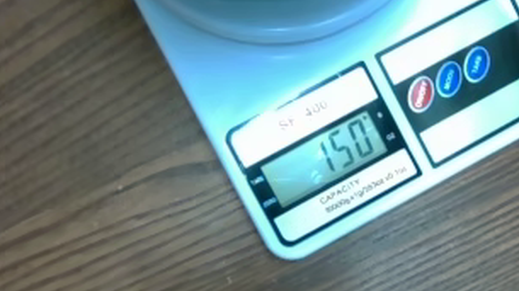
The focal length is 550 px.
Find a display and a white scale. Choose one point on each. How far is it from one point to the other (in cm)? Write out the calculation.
Display: pixel (344, 147), depth ~ 23.8 cm
White scale: pixel (356, 96), depth ~ 23.7 cm
Difference across the image ~ 2.2 cm
Depth difference = 23.8 - 23.7 = 0.1 cm
Total distance = sqrt(difference across the image**2 + depth difference**2) = sqrt(2.2**2 + 0.1**2) = 2.2 cm
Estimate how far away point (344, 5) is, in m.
0.224
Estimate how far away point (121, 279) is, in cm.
24.5
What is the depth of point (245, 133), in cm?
23.3
